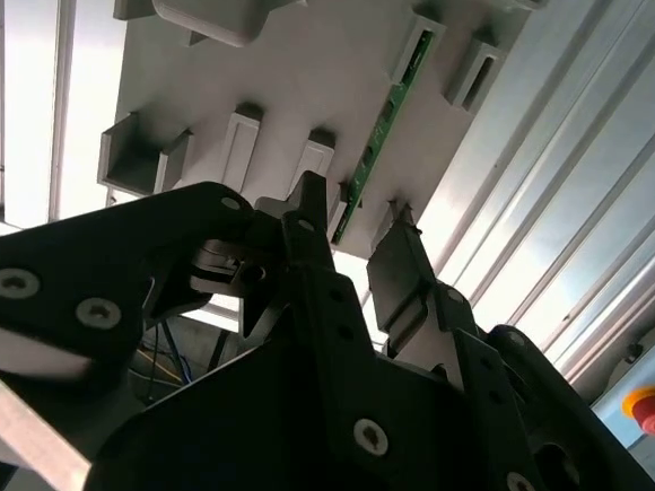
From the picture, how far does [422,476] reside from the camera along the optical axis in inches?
2.75

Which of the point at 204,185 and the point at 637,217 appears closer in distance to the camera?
the point at 204,185

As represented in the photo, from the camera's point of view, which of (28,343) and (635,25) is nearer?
(28,343)

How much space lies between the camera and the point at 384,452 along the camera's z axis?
0.07m

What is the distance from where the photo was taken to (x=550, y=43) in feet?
0.82

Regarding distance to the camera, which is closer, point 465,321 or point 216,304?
point 465,321

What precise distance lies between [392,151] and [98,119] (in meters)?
0.19

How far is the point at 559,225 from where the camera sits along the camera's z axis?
0.31 metres

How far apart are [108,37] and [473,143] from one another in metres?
0.23

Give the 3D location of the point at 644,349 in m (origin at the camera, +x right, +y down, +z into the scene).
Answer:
(0.239, 0.078, 0.336)

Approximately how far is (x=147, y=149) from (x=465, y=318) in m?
0.24

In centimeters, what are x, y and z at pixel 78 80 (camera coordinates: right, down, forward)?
(-15.5, -10.2, 27.3)

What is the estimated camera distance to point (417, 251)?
143 millimetres

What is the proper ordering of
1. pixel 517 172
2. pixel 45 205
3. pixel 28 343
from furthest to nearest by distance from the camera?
pixel 45 205 → pixel 517 172 → pixel 28 343

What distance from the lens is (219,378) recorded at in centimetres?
7.2

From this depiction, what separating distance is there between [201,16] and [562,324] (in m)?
0.35

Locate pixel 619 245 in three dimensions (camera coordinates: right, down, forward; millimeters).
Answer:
(208, 0, 317)

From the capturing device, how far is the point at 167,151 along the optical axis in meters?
0.25

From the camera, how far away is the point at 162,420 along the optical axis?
0.06 meters

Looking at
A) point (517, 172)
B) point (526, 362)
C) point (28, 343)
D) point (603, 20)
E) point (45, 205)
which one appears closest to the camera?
point (28, 343)

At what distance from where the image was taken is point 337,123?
273mm

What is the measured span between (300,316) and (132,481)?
41 mm

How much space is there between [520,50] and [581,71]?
0.129 feet
